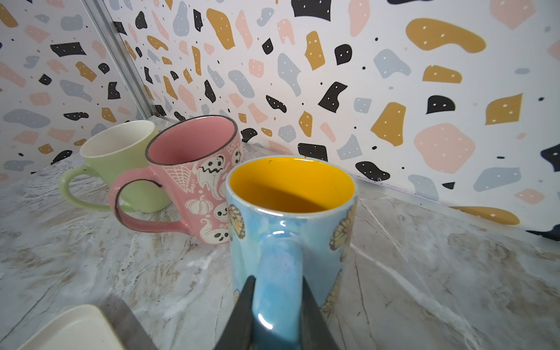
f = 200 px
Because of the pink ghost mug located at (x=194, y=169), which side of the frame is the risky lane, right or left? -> Left.
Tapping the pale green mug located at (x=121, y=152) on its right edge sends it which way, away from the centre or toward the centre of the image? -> Away from the centre.
